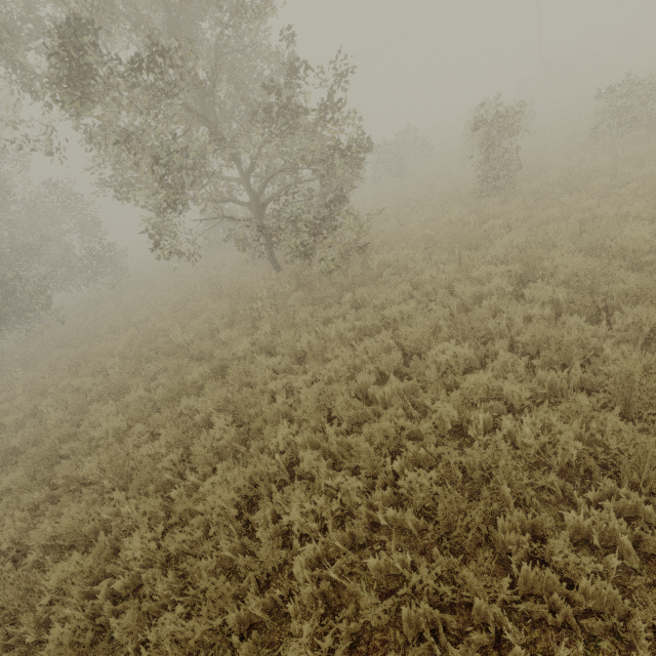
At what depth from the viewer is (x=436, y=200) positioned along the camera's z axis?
1339 centimetres

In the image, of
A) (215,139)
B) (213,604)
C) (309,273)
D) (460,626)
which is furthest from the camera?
(309,273)

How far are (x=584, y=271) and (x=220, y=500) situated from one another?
6.88 metres

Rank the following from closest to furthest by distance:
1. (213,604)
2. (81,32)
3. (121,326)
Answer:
(213,604) < (81,32) < (121,326)

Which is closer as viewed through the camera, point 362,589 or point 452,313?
point 362,589

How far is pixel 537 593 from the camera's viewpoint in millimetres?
2863

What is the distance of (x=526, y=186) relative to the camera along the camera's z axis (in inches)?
427

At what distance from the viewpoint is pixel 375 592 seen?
3289mm

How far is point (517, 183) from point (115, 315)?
17.7 m

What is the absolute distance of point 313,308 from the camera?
9.13 metres

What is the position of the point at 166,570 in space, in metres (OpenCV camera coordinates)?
(-2.09, 3.13, 4.24)

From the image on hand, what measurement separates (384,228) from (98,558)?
12.8 metres

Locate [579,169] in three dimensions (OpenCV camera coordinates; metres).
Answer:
(8.38, -5.27, 10.92)

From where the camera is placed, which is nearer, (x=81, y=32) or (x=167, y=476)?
(x=167, y=476)

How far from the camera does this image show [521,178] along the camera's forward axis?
11.8 metres

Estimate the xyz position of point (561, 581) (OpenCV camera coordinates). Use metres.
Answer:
(2.06, 2.24, 2.89)

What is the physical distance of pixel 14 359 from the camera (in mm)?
15219

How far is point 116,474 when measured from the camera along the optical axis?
19.0ft

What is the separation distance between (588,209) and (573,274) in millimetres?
4246

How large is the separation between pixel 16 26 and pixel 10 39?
4.95 feet

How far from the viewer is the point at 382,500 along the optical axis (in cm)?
389

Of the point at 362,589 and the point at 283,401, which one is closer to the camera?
the point at 362,589

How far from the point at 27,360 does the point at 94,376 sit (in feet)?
26.2
